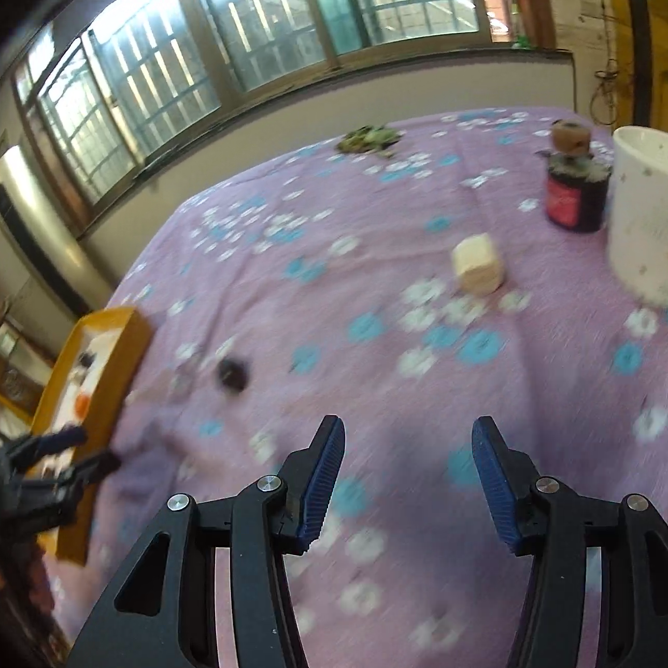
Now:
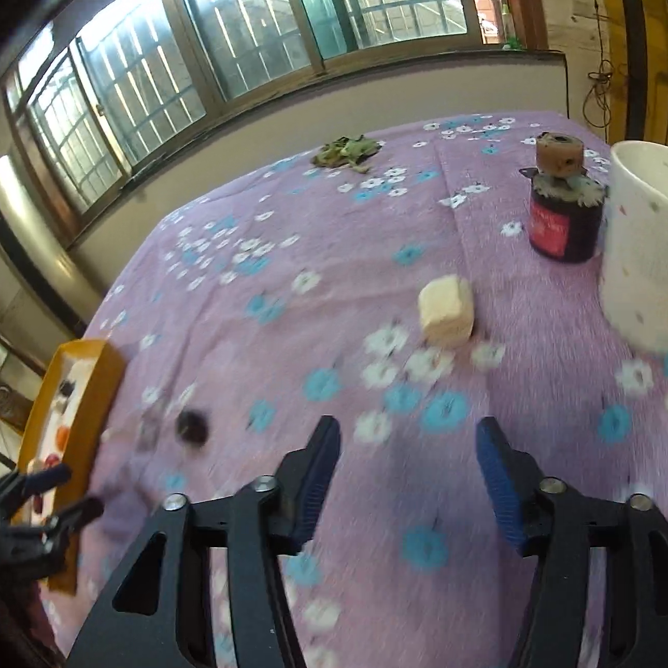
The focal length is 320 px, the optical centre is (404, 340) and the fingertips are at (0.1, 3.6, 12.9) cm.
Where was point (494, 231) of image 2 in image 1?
[512, 207]
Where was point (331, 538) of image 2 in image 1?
[378, 463]
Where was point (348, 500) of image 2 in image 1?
[394, 427]
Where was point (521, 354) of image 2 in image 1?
[543, 301]
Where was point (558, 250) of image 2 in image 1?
[572, 221]
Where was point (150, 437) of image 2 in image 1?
[183, 390]
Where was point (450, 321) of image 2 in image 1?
[482, 270]
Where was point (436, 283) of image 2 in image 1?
[467, 241]
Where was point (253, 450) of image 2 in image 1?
[296, 392]
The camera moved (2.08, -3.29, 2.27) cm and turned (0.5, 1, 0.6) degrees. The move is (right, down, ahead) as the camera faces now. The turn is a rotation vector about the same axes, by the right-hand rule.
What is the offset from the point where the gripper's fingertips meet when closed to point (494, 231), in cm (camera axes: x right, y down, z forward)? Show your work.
Same point in image 1: (512, 207)
Lens distortion: too large to triangulate
Depth ≈ 25.0 cm
Right of the camera ≈ 7.6 cm
Down from the camera ≈ -9.2 cm
From the fingertips = (right, down, depth) − fingertips = (7.6, -9.2, 25.0) − (0.1, 3.6, 12.9) = (7.5, -12.8, 12.1) cm
Between the fingers? no
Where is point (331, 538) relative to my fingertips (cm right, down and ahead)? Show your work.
Same point in image 1: (378, 463)
Lens distortion: too large to triangulate
Depth ≈ 13.7 cm
Right of the camera ≈ -3.7 cm
Down from the camera ≈ 10.1 cm
From the fingertips = (right, down, depth) − fingertips = (-3.7, 10.1, 13.7) − (0.1, 3.6, 12.9) = (-3.8, 6.5, 0.8) cm
Between the fingers? no
